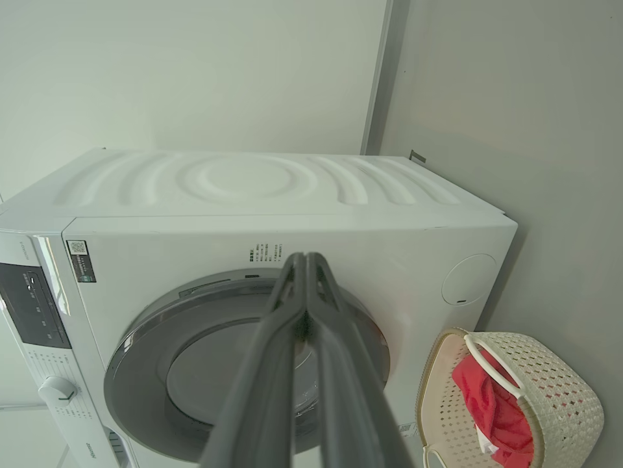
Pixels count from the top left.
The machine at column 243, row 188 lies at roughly 58 centimeters from the camera.
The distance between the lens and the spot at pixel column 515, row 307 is 57 centimeters.
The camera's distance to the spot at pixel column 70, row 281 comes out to 40 centimeters.
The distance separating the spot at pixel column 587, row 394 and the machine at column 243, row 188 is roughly 60 centimeters.
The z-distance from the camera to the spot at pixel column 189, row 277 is 44 centimeters.
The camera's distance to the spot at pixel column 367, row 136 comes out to 100 centimeters.
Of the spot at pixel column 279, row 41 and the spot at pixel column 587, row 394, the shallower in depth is the spot at pixel column 587, row 394.
